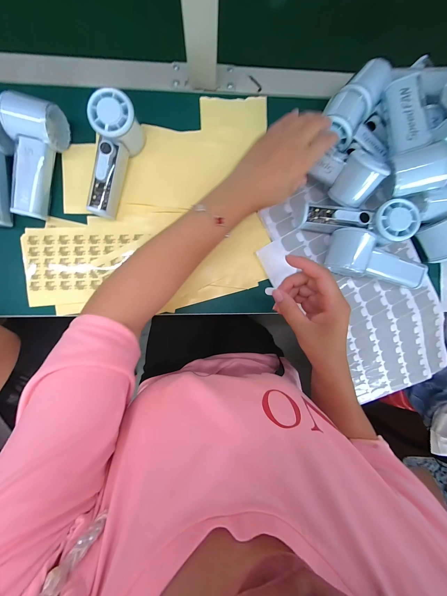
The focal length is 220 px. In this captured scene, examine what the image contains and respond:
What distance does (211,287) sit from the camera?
348 mm

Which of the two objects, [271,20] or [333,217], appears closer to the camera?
[333,217]

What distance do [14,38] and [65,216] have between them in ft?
2.25

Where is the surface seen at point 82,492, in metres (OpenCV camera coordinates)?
(-0.101, 0.139, 0.158)

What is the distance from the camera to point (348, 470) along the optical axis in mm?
191

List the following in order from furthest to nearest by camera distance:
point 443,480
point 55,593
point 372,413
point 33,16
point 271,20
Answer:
1. point 443,480
2. point 372,413
3. point 33,16
4. point 271,20
5. point 55,593

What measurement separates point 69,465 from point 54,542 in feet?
0.13

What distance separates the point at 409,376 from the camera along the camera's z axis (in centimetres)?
41.0

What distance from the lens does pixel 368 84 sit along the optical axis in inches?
12.34

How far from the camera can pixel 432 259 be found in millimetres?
351

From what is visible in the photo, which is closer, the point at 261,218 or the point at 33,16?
the point at 261,218

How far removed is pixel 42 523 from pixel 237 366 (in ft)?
1.03

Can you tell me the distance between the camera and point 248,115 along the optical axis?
13.77 inches

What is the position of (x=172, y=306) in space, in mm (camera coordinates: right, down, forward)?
(-80, 13, 344)

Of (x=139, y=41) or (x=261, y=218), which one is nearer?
(x=261, y=218)

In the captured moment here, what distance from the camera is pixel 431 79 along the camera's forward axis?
0.28m

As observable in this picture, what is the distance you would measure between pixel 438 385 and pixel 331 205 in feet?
1.81

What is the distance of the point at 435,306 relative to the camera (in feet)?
1.20

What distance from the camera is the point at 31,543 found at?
0.434ft

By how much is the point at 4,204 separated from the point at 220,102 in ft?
1.17

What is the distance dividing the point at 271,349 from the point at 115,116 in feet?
1.62

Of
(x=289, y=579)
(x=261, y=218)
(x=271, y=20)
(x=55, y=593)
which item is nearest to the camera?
(x=55, y=593)

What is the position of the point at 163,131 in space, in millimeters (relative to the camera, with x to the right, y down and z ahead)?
(-93, -256, 337)
